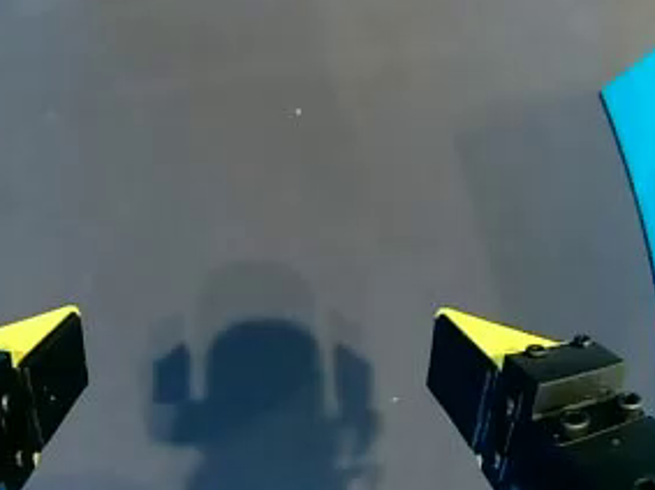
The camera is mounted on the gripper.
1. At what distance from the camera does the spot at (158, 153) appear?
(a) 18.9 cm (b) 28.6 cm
b
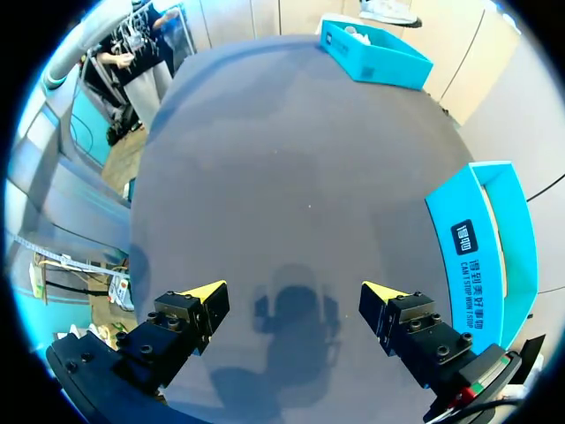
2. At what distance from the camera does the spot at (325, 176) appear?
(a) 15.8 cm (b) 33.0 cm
b
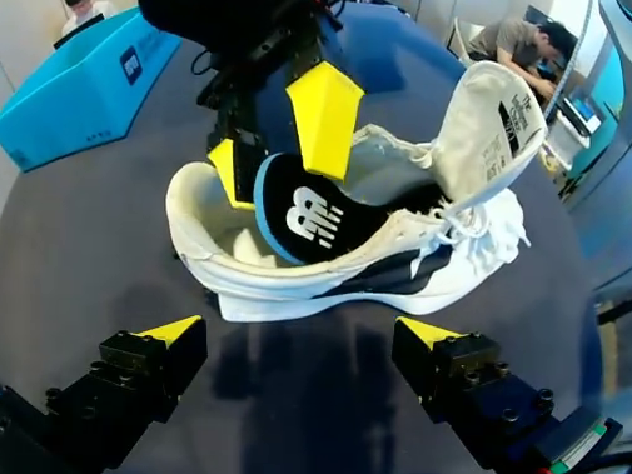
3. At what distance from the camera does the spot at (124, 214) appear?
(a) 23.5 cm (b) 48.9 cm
a
